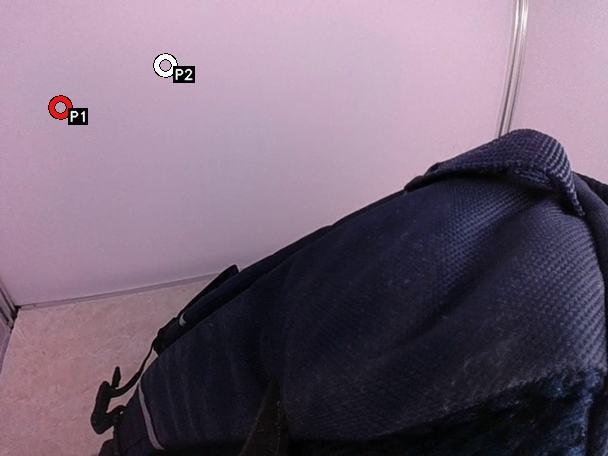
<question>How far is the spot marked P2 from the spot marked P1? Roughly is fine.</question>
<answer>approximately 17 centimetres</answer>
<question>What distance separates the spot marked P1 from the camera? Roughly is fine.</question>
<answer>approximately 38 centimetres</answer>
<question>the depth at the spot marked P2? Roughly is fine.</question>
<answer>approximately 42 centimetres</answer>
